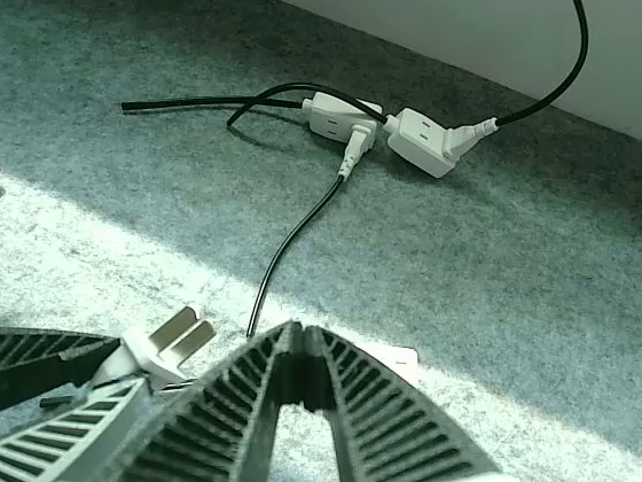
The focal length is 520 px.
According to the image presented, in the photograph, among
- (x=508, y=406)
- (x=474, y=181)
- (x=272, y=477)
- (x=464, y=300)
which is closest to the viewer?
(x=272, y=477)

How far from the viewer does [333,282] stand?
31.5 cm

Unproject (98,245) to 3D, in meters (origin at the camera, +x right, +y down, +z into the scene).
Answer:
(-0.131, 0.002, 0.312)

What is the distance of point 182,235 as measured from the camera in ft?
1.055

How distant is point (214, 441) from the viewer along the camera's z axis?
8.5 cm

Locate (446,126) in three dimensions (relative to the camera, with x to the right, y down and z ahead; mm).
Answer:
(97, -88, 395)

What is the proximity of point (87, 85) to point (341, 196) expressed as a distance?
0.201m

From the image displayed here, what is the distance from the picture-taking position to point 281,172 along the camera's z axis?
35.8cm

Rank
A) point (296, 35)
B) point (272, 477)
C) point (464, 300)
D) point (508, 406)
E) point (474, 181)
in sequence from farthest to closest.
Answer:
point (296, 35), point (474, 181), point (464, 300), point (508, 406), point (272, 477)

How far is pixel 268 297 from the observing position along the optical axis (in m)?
0.305

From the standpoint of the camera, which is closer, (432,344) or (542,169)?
(432,344)

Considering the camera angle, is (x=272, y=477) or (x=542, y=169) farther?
(x=542, y=169)

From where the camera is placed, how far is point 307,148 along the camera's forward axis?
37.3 centimetres

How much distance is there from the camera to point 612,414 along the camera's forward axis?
0.948 ft

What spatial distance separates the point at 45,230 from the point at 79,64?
0.483 feet

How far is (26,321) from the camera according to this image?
28.2 centimetres

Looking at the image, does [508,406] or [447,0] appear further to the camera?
[447,0]

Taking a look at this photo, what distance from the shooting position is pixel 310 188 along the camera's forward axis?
35.3 cm

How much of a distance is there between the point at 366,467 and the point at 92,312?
246 millimetres

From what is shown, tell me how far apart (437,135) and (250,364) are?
29.0 centimetres

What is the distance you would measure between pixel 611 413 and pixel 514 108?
0.244 meters

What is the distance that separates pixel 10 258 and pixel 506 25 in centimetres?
38.1

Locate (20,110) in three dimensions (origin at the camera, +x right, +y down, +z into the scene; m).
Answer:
(-0.204, -0.089, 0.361)
